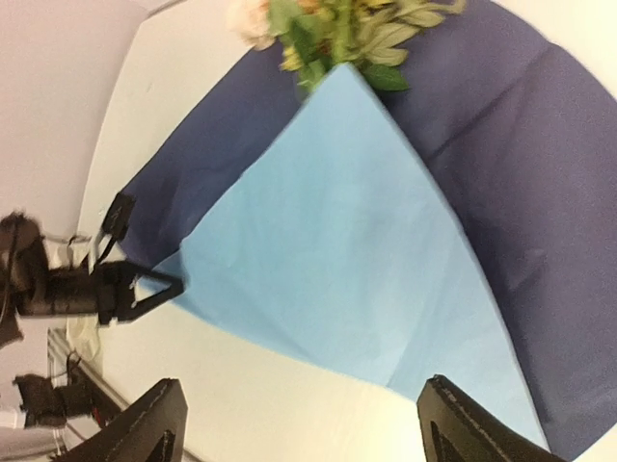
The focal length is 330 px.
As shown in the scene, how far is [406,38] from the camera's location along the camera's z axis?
0.275 metres

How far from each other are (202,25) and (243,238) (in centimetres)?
36.7

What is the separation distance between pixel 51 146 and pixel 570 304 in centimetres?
79.3

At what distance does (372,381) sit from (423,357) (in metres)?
0.050

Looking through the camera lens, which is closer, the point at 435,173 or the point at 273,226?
the point at 435,173

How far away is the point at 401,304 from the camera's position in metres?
0.261

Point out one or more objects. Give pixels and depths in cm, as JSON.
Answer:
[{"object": "flowers", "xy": [338, 29], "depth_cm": 25.8}, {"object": "paper", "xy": [338, 241], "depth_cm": 29.5}]

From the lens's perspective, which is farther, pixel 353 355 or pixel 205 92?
pixel 205 92

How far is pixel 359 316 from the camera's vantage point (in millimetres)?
278

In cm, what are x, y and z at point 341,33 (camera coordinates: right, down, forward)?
(3.6, -17.7, 25.9)

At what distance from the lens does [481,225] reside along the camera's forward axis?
237 mm

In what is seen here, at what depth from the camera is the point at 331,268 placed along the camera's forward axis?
0.971ft

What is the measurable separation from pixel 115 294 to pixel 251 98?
27.1cm

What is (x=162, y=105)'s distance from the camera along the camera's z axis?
0.462 metres

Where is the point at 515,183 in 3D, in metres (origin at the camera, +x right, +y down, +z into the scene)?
(0.171, -0.039, 0.226)

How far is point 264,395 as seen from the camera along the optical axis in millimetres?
313

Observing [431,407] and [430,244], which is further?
[430,244]

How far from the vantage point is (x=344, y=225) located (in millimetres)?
293
